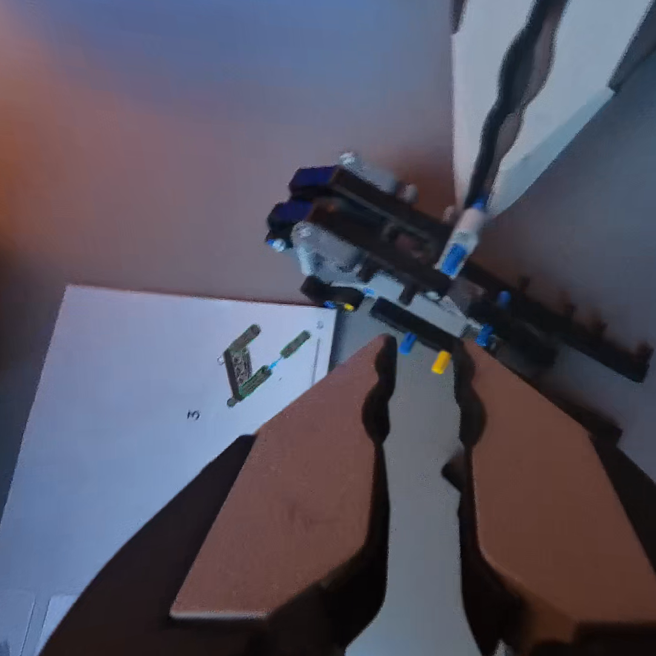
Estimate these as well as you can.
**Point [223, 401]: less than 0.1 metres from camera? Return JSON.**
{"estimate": false}

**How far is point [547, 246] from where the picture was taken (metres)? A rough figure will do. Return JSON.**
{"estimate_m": 0.22}

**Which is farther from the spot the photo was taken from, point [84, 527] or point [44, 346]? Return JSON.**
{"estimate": "point [44, 346]"}

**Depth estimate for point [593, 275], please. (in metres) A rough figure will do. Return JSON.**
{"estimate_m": 0.21}

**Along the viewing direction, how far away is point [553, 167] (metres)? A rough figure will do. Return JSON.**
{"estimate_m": 0.24}

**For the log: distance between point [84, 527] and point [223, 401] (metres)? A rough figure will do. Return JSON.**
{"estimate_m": 0.08}

